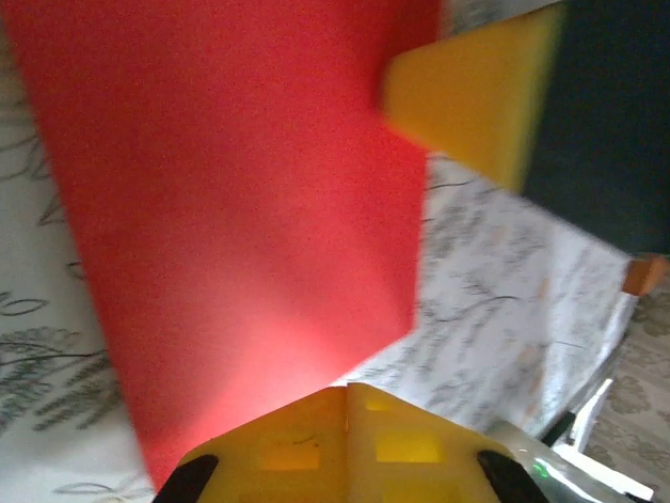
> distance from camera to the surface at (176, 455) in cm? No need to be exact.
From the lens, the surface at (176, 455) is about 10 cm away.
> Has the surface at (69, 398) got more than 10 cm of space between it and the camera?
nope
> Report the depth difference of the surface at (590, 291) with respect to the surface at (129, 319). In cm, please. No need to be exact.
From the camera, the surface at (590, 291) is more distant than the surface at (129, 319) by 25 cm.
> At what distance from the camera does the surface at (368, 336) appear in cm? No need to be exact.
As far as I can tell, the surface at (368, 336) is 14 cm from the camera.
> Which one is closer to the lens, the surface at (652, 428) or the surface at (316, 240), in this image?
Of the surface at (652, 428) and the surface at (316, 240), nearest the camera position is the surface at (316, 240).
